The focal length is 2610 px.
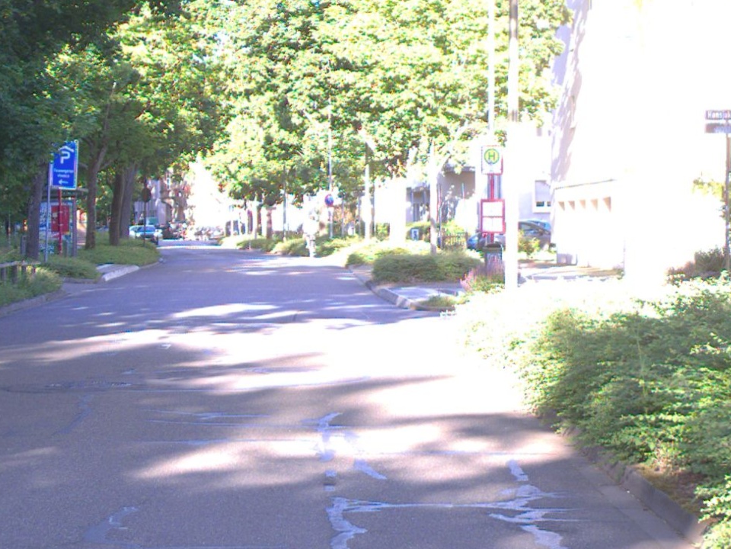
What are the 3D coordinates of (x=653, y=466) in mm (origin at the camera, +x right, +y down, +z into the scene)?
(1677, 1107, 15238)

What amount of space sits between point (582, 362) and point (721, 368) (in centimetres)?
599

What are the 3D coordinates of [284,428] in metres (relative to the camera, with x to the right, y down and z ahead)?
(-0.61, 1.14, 19.47)

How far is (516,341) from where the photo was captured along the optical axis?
88.0 ft

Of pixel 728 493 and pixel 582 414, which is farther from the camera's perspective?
pixel 582 414

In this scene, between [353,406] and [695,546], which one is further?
[353,406]

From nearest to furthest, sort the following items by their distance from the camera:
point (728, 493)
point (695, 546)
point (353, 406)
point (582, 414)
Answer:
point (728, 493), point (695, 546), point (582, 414), point (353, 406)

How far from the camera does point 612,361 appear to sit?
18810 millimetres

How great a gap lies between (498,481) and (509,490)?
0.36 m

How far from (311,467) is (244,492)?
1.60 metres

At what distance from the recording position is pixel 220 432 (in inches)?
743

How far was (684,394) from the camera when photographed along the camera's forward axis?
13.8 meters

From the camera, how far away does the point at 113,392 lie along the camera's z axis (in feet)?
76.0

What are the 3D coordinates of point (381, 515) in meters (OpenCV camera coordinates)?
(0.08, 1.26, 13.79)

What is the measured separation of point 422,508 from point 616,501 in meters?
1.25

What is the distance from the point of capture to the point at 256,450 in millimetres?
17617

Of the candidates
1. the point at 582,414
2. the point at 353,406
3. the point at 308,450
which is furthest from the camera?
the point at 353,406

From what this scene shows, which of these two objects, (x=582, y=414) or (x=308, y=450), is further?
(x=582, y=414)

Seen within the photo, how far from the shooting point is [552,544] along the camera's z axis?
12767mm

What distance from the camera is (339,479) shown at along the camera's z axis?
1562 centimetres

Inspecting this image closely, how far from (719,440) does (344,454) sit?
430 centimetres

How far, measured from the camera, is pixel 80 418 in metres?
20.3

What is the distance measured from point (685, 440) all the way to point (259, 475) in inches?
109
